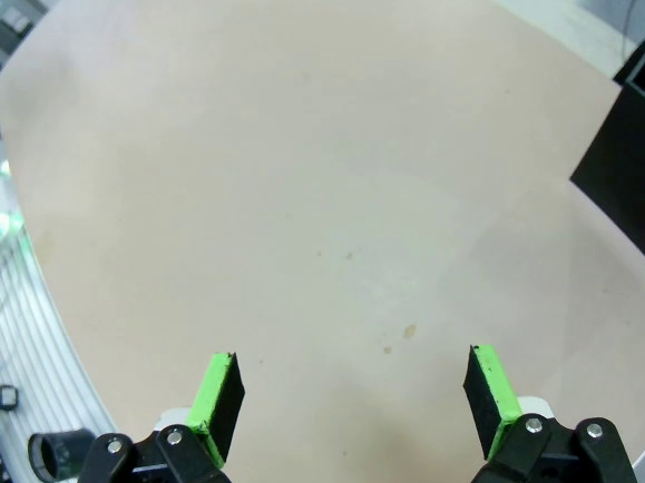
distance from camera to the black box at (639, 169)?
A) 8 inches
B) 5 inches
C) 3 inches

A) 8 inches

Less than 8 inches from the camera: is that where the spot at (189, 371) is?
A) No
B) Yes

A) No

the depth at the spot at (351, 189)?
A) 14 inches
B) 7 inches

A) 14 inches

